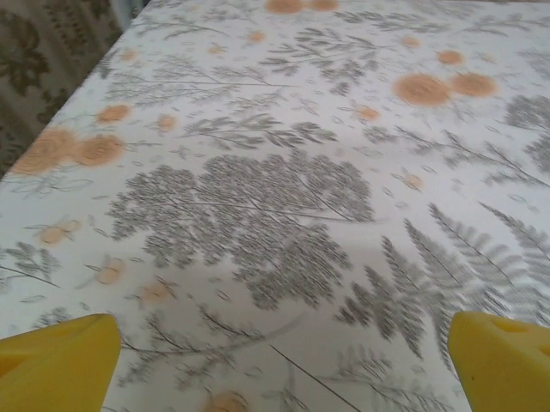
Measured from the camera, pixel [137, 25] is 334 mm away.
Pixel [333, 33] is farther from the camera than pixel [331, 181] by 103 mm.
From pixel [331, 181] to pixel [137, 25] it is 274 mm.
The direct distance between pixel [333, 33] and pixel [71, 21] works out to 268 mm.
Pixel [462, 233] lies at roughly 183 mm from the camera.
The distance between the lens and pixel [229, 342] is 154 mm.
